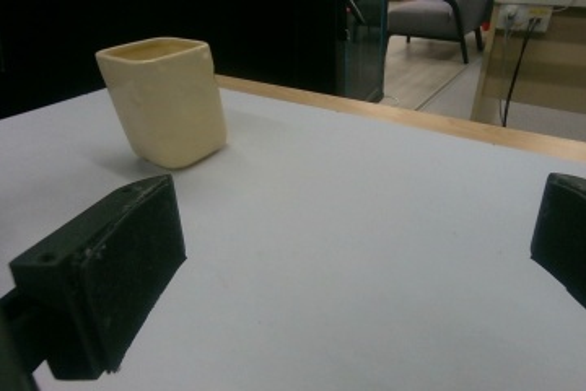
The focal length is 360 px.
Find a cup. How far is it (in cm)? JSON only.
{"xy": [155, 69], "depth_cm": 30.0}
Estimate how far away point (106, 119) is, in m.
0.482
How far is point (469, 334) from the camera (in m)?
0.202
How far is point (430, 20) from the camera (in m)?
3.200
